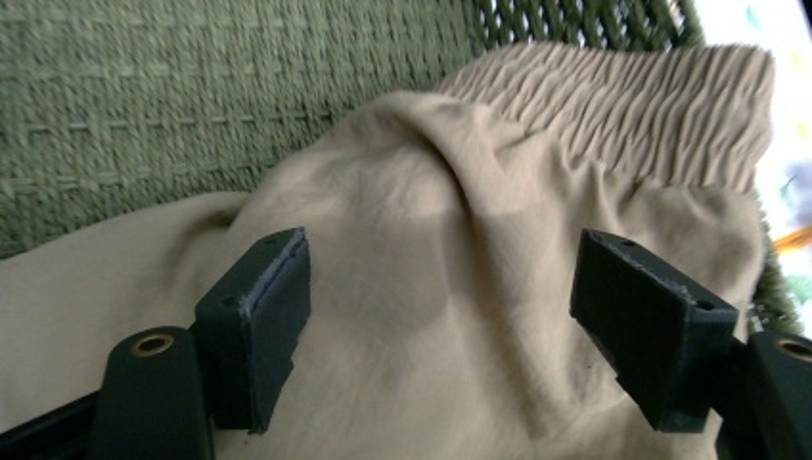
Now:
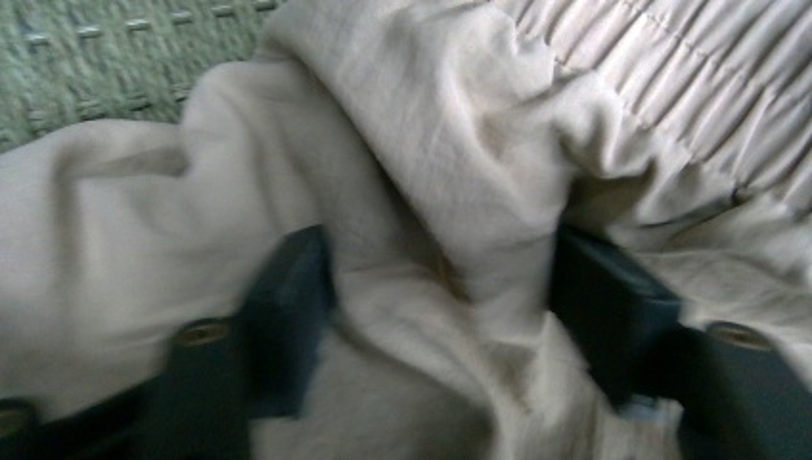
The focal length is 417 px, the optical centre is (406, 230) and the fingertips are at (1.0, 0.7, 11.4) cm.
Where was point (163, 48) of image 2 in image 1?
[233, 136]
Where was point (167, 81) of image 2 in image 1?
[233, 155]
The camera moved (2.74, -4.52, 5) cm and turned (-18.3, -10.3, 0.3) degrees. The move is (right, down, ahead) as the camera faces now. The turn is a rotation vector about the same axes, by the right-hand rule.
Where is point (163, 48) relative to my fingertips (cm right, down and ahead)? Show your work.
Match in image 1: (233, 136)
Lens distortion: small
With the camera's turn undone = (233, 136) rotated by (18.3, 10.3, -0.3) degrees = (299, -9)
Shift in x = 299 − 163 = 136 px
Pixels from centre = 299 − 406 = -107 px
Depth = (focal length × move right − pixels from centre × move ahead) ÷ shift = (417 × 2.74 − (-107) × 5) ÷ 136 = (1142.58 − (-535)) ÷ 136 = 1677.58 ÷ 136 = 12.3 cm
Right of the camera = (x − centre x) × depth ÷ focal length = (163 − 406) × 12.3 ÷ 417 = -7.2 cm
Down from the camera = (y − centre y) × depth ÷ focal length = (48 − 230) × 12.3 ÷ 417 = -5.4 cm
Offset = (right, down, depth) − fingertips = (-7.2, -5.4, 12.3) − (1.0, 0.7, 11.4) = (-8.2, -6.1, 0.9) cm
Would the fingertips close on that exact spot? no
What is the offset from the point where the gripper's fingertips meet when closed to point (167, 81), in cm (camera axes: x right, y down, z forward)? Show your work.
Match in image 1: (233, 155)
Lens distortion: small
With the camera's turn undone = (233, 155) rotated by (18.3, 10.3, -0.3) degrees = (301, 14)
Shift in x = 301 − 167 = 134 px
Pixels from centre = 301 − 406 = -105 px
Depth = (focal length × move right − pixels from centre × move ahead) ÷ shift = (417 × 2.74 − (-105) × 5) ÷ 134 = (1142.58 − (-525)) ÷ 134 = 1667.58 ÷ 134 = 12.4 cm
Right of the camera = (x − centre x) × depth ÷ focal length = (167 − 406) × 12.4 ÷ 417 = -7.1 cm
Down from the camera = (y − centre y) × depth ÷ focal length = (81 − 230) × 12.4 ÷ 417 = -4.4 cm
Offset = (right, down, depth) − fingertips = (-7.1, -4.4, 12.4) − (1.0, 0.7, 11.4) = (-8.1, -5.1, 1.0) cm
Would the fingertips close on that exact spot? no
